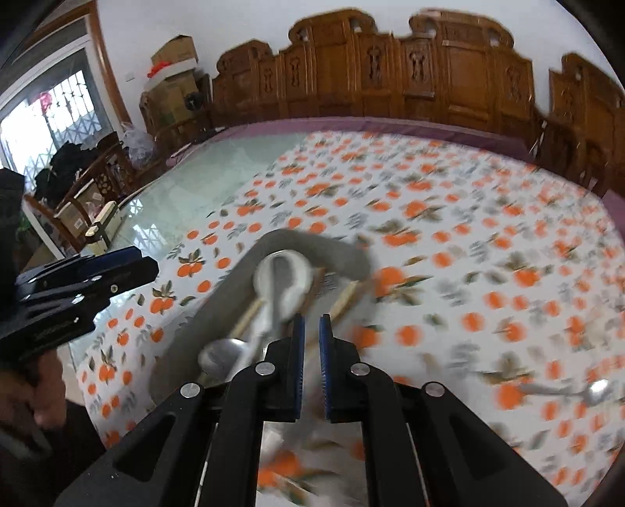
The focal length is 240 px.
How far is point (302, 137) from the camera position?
60.7 centimetres

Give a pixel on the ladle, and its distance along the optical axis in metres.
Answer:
(283,279), 0.239 metres

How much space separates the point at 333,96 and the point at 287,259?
123.9cm

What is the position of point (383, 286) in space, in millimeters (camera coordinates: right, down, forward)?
(74, 23, 238)

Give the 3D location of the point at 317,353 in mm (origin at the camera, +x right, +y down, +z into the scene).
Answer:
(6, 80, 203)

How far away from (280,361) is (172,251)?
35.3cm

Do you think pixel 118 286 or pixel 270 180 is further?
pixel 270 180

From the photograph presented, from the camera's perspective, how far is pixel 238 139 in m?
0.762

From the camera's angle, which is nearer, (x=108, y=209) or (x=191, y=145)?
(x=108, y=209)

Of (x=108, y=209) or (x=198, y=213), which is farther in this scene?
(x=108, y=209)

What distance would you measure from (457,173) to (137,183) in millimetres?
1705

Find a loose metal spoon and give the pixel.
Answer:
[585, 392]

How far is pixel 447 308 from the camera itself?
20.5cm

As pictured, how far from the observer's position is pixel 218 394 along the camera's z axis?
0.071 m

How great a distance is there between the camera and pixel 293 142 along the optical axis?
1.951 ft

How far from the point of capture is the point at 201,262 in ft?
1.063

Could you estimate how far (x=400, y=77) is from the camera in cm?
84.3

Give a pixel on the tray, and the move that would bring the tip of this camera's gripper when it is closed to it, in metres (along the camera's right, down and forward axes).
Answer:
(218, 297), offset (-0.087, -0.005, 0.081)

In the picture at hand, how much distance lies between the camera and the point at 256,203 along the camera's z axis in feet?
1.313

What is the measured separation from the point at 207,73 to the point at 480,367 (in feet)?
7.567
